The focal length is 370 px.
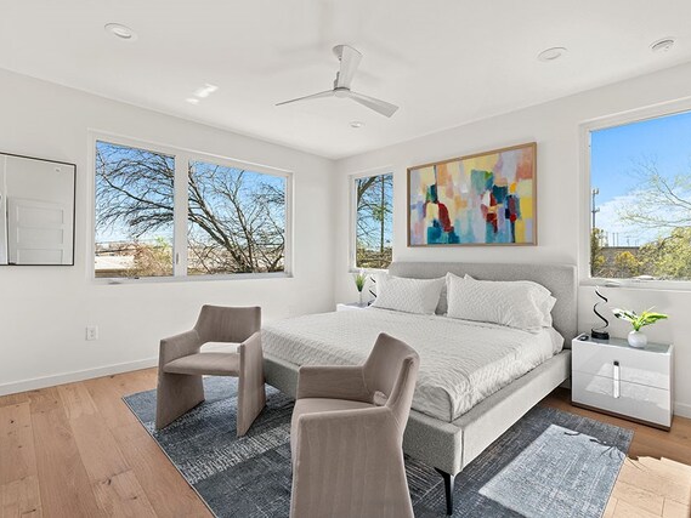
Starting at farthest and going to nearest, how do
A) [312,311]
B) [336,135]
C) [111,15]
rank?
[312,311] > [336,135] > [111,15]

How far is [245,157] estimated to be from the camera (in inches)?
178

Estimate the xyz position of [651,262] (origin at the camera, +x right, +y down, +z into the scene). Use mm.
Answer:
(2439, 29, 2957)

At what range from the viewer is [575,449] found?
2255 mm

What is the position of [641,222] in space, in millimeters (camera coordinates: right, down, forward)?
(2405, -296, 3012)

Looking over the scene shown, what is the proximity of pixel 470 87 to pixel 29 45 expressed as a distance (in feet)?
10.9

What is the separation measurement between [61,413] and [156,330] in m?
1.19

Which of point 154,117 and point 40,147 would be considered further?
point 154,117

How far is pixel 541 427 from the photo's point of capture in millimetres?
2542

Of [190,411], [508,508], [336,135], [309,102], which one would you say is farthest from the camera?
[336,135]

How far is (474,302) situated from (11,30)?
392 cm

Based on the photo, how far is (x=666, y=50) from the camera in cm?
255

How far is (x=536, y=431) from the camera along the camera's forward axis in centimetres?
249

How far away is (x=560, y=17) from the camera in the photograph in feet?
7.30

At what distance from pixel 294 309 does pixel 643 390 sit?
373 cm

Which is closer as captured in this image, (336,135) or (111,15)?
(111,15)

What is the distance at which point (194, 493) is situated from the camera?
183 cm

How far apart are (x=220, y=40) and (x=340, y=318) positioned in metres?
2.33

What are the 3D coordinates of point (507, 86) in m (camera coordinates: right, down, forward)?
(1.36, -1.46, 3.14)

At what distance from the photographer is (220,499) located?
5.85 ft

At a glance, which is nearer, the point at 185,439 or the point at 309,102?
the point at 185,439

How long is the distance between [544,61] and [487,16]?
78 cm

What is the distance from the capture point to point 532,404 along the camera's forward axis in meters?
2.38
